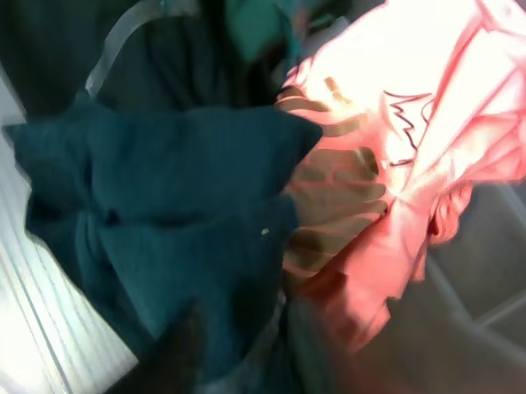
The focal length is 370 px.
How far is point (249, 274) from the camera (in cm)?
10.9
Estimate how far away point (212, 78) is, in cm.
18.8
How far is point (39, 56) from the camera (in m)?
0.198
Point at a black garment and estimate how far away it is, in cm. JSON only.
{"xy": [162, 219], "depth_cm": 12.0}
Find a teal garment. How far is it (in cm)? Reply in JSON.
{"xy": [260, 6], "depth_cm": 20.2}
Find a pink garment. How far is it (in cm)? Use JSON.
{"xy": [444, 64], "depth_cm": 17.4}
